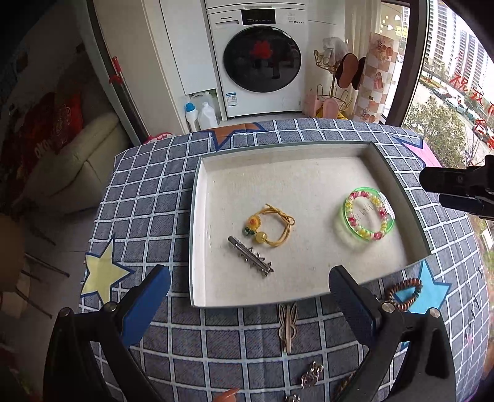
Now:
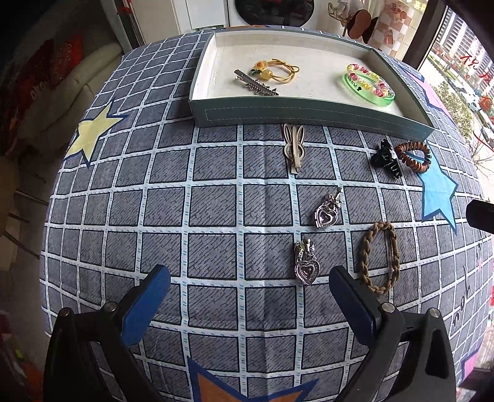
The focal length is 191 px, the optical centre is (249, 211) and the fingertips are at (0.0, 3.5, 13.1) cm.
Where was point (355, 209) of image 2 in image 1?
[335, 366]
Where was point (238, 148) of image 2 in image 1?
[240, 333]
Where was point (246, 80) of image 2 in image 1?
[241, 250]
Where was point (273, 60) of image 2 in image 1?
[267, 207]
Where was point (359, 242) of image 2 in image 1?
[335, 387]
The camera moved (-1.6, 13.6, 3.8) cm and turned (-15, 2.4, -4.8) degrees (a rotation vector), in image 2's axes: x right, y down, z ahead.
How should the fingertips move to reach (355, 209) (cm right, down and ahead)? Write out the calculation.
In image 1: (335, 366)
Lens distortion: too large to triangulate
Depth ≈ 14.5 cm
Right of the camera ≈ 9.1 cm
Down from the camera ≈ -0.1 cm
Offset = (right, down, depth) - fingertips = (9.1, -0.1, 14.5) - (0.0, 3.5, 13.1) = (9.1, -3.6, 1.4) cm
Between the fingers? no
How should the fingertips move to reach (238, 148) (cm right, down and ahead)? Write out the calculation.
In image 1: (240, 333)
Lens distortion: too large to triangulate
Depth ≈ 16.4 cm
Right of the camera ≈ -0.9 cm
Down from the camera ≈ -5.6 cm
Offset = (right, down, depth) - fingertips = (-0.9, -5.6, 16.4) - (0.0, 3.5, 13.1) = (-0.9, -9.1, 3.3) cm
Between the fingers? no
